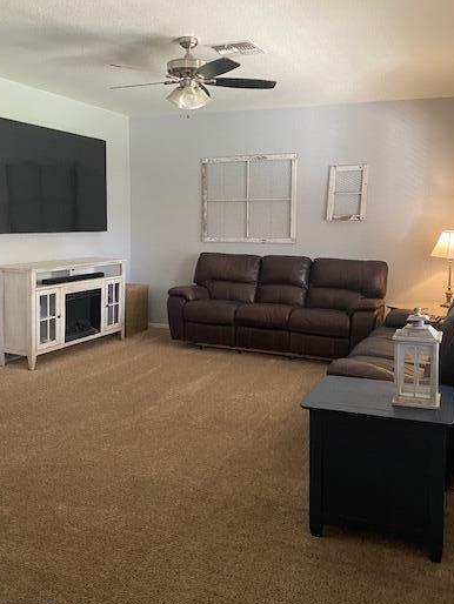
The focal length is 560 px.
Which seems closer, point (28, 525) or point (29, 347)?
point (28, 525)

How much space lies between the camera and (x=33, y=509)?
2.56 meters

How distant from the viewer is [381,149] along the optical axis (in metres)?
5.51

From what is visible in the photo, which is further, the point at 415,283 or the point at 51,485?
the point at 415,283

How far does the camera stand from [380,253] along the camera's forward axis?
563 centimetres

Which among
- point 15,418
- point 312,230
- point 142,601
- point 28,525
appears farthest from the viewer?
point 312,230

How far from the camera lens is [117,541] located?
232 centimetres

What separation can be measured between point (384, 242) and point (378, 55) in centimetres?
210

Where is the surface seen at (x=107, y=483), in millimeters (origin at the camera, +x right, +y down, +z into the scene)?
(-586, 891, 2799)

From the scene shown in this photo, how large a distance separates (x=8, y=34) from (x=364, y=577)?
369cm

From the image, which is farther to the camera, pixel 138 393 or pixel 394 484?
pixel 138 393

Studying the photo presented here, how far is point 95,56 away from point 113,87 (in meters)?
0.81

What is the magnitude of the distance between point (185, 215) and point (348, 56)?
293cm

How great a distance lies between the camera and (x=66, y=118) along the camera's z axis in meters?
5.59

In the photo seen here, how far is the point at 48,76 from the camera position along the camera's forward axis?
472 cm

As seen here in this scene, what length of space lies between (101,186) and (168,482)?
13.0 feet

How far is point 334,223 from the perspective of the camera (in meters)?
5.78

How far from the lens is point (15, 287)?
4.80 m

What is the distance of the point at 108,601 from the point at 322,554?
2.71ft

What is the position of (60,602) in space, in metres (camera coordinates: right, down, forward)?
(-0.57, 1.02, 1.96)

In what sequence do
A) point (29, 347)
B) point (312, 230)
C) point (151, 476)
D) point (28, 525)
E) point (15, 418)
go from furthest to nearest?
point (312, 230) > point (29, 347) > point (15, 418) > point (151, 476) > point (28, 525)

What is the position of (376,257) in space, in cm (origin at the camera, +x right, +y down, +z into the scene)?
(152, -45, 565)

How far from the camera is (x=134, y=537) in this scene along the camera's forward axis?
7.70ft
